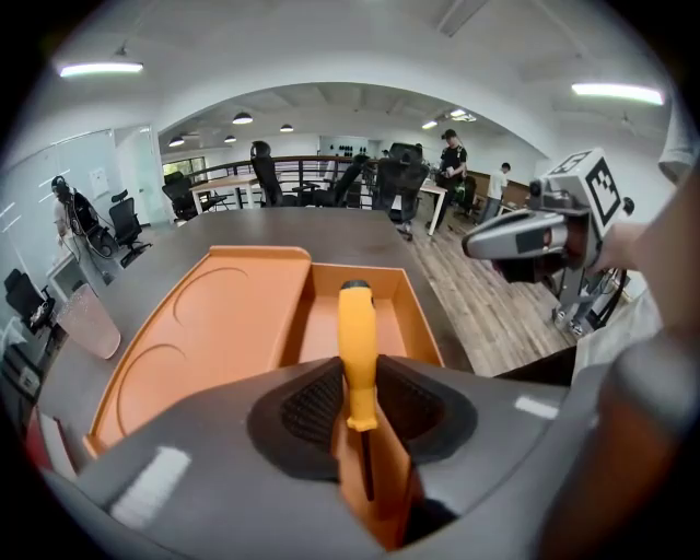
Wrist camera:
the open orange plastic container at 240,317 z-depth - 11.6 centimetres
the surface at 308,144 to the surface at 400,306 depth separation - 307.7 centimetres
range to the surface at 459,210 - 381.9 centimetres
